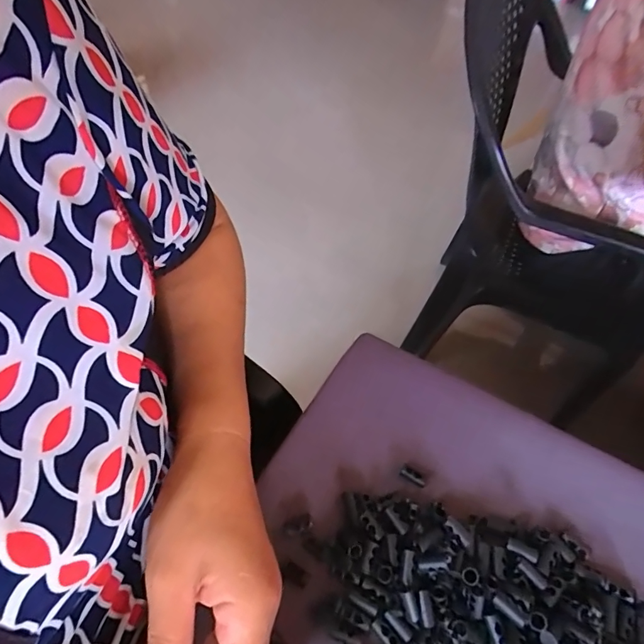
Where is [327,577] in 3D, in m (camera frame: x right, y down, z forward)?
(0.004, 0.158, 0.267)

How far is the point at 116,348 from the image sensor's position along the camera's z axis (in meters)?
0.196

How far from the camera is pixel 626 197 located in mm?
562

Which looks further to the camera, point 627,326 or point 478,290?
point 478,290

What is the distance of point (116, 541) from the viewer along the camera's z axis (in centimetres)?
19.8

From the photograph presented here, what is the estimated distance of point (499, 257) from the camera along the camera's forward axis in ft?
2.366

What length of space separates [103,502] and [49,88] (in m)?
0.169

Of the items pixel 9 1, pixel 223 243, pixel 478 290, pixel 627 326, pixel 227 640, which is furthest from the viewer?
pixel 478 290

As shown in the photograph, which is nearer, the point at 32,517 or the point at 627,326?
the point at 32,517

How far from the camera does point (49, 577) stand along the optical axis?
0.174 m

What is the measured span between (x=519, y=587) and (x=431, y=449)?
93mm

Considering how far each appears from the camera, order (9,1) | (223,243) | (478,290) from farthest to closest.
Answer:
(478,290)
(223,243)
(9,1)

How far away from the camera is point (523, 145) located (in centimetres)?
112.9

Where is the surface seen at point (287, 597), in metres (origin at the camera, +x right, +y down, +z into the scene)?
(-0.021, 0.168, 0.263)

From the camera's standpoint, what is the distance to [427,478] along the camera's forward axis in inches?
11.83

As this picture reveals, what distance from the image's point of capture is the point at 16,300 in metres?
0.163

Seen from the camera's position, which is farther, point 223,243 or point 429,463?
point 223,243

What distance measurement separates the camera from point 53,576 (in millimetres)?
175

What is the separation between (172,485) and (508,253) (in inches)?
25.36

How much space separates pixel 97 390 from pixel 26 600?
8.4 centimetres

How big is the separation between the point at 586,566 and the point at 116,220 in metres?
0.332

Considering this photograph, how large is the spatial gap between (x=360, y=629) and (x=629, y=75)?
0.594 meters

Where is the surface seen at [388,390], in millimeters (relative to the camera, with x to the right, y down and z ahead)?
(50, 52, 328)
